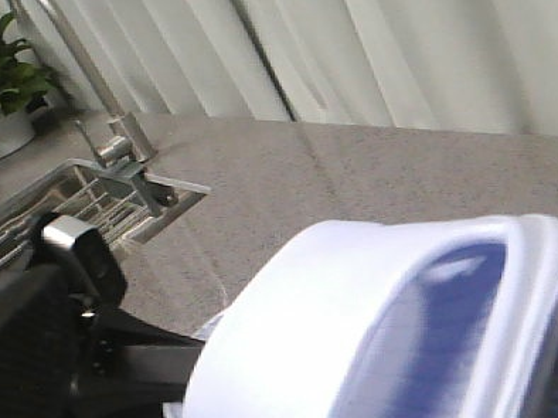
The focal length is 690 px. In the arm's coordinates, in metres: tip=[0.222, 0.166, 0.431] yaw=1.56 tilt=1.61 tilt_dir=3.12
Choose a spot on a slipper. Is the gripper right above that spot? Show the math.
Slipper: pixel (289, 388)
Going straight down, the gripper lands at: (375, 407)
Error right in the image: about -0.017 m
Error up in the image: about 0.013 m
Image right, in the arm's axes = (cos(yaw), sin(yaw)) = (cos(1.56), sin(1.56)) = (0.011, 1.000)
Image up, in the arm's axes = (-sin(yaw), cos(yaw)) = (-1.000, 0.011)
Move = error right * image right + error up * image up = -0.017 * (0.011, 1.000) + 0.013 * (-1.000, 0.011) = (-0.013, -0.017) m
New position = tip + move = (0.222, 0.166) + (-0.013, -0.017) = (0.209, 0.149) m
Distance to move = sqrt((-0.013)^2 + (-0.017)^2) = 0.021 m
Lined up (within 0.02 m)? 0.021 >= 0.02, so no
